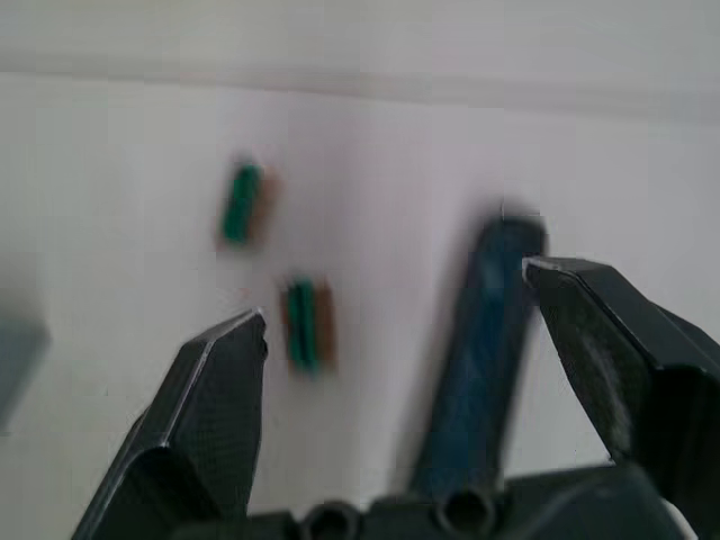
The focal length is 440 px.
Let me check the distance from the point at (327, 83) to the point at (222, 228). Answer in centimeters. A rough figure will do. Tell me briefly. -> The distance of the point at (327, 83) from the point at (222, 228) is about 10 cm.
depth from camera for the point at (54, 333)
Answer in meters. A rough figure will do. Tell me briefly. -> Looking through the camera, the point at (54, 333) is about 0.22 m away.
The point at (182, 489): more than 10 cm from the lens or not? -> nope
